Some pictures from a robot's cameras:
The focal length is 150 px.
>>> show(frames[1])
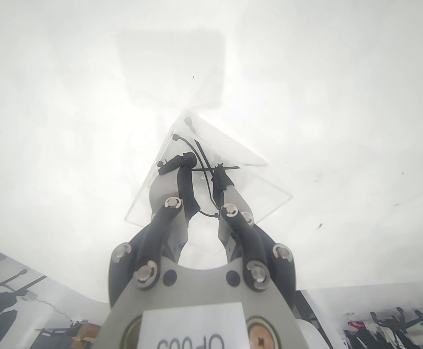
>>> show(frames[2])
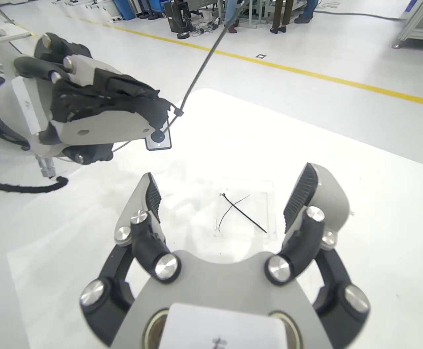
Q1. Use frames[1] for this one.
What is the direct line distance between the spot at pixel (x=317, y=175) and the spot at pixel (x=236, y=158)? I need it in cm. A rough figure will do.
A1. The real-world distance between the spot at pixel (x=317, y=175) and the spot at pixel (x=236, y=158) is approximately 8cm.

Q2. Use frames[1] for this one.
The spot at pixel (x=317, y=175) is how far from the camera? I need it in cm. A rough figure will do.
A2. The spot at pixel (x=317, y=175) is at a depth of 14cm.

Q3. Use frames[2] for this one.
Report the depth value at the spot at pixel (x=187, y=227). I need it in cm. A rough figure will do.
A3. Seen from the camera, the spot at pixel (x=187, y=227) lies at a depth of 26cm.

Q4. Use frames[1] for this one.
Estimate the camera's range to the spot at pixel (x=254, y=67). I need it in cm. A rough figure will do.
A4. In camera coordinates, the spot at pixel (x=254, y=67) has a depth of 10cm.

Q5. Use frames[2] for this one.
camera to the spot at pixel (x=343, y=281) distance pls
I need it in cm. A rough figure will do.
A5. From where the picture was taken, the spot at pixel (x=343, y=281) is about 6cm away.

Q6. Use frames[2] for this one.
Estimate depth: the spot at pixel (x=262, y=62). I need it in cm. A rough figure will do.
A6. The spot at pixel (x=262, y=62) appears at a camera distance of 210cm.

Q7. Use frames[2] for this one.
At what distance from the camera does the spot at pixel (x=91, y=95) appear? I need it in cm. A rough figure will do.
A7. The spot at pixel (x=91, y=95) lies at roughly 7cm from the camera.

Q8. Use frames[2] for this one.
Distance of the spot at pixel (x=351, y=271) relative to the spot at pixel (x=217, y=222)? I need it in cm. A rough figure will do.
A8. Straight-line distance, the spot at pixel (x=217, y=222) to the spot at pixel (x=351, y=271): 21cm.

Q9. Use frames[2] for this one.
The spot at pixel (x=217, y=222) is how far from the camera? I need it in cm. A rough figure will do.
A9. The spot at pixel (x=217, y=222) sits 26cm from the camera.

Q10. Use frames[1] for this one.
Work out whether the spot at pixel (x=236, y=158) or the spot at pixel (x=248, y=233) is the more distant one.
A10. Between the spot at pixel (x=236, y=158) and the spot at pixel (x=248, y=233), the more distant from the lens is the spot at pixel (x=236, y=158).

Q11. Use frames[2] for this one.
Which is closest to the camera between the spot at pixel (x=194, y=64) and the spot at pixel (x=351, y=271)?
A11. From the camera's viewpoint, the closer of the spot at pixel (x=194, y=64) and the spot at pixel (x=351, y=271) is the spot at pixel (x=351, y=271).

